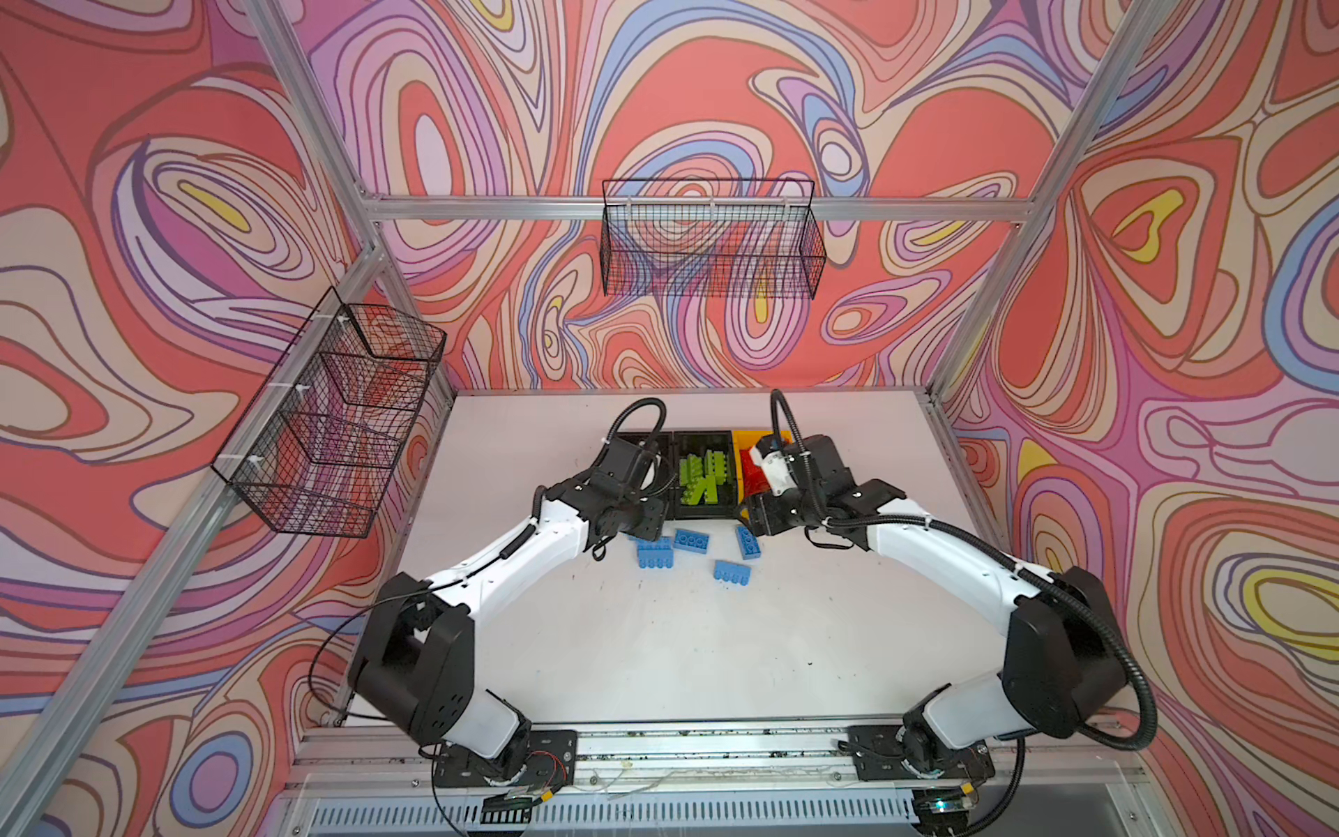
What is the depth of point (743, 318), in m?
1.146
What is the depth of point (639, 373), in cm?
125.2
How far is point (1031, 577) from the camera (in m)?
0.473
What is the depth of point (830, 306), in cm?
112.8
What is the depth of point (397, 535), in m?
1.039
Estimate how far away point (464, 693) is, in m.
0.468
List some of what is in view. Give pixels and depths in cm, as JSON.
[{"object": "blue lego brick diagonal", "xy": [727, 570], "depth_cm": 92.0}]
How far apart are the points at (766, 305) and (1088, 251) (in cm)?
55.5
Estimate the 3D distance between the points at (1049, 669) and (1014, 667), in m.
0.039
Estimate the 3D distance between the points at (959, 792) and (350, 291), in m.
1.216
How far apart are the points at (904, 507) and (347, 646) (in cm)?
91.6
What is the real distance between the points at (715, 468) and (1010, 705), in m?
0.647
